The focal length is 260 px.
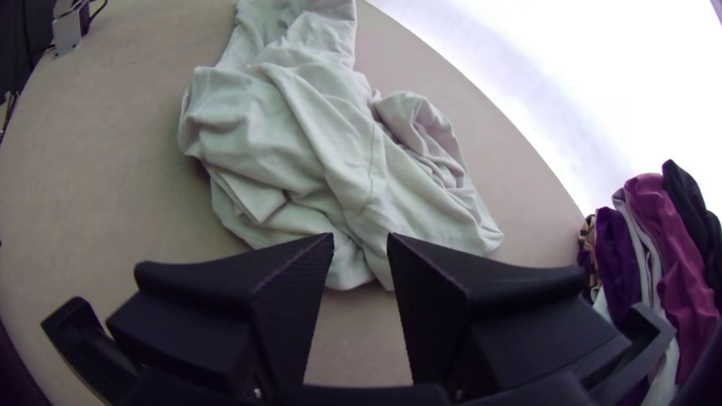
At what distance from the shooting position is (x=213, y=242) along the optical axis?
0.425 feet

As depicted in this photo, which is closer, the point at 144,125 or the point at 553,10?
the point at 144,125

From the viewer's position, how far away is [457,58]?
1.764 feet

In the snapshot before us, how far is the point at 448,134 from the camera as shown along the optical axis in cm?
21.0

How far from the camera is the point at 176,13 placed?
267 millimetres

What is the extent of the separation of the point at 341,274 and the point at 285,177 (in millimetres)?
58

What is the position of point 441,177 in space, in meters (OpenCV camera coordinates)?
(0.059, 0.003, 0.187)

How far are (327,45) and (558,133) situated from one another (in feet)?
1.563

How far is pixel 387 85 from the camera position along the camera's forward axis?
30.9cm

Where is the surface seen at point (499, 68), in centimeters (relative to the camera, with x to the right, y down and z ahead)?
(29.7, -22.6, 47.0)

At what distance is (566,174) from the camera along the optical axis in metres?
0.412

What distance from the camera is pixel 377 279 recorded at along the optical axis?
15.5 cm

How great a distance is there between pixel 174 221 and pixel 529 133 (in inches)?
23.10

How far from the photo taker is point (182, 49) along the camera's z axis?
8.63 inches

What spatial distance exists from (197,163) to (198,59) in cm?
14.5

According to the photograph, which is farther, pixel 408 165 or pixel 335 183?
pixel 408 165

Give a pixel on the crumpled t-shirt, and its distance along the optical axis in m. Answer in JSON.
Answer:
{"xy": [301, 150], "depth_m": 0.133}

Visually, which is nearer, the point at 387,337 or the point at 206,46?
the point at 387,337
